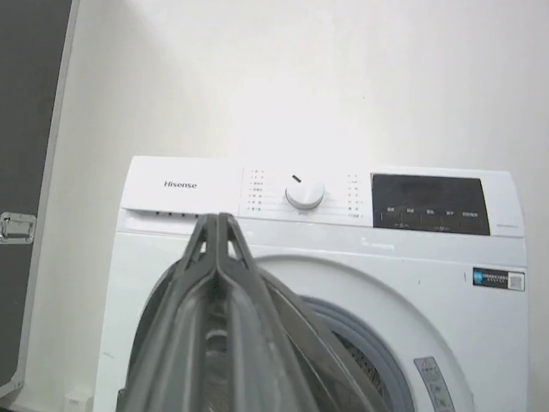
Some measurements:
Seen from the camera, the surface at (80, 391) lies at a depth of 93.7 centimetres.
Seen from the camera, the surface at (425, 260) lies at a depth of 45.1 centimetres.
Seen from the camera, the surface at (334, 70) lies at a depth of 101.8 centimetres.
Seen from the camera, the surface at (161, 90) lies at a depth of 102.2 centimetres.
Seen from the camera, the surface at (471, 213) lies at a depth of 46.0 centimetres.
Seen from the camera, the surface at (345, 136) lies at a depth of 100.1 centimetres.
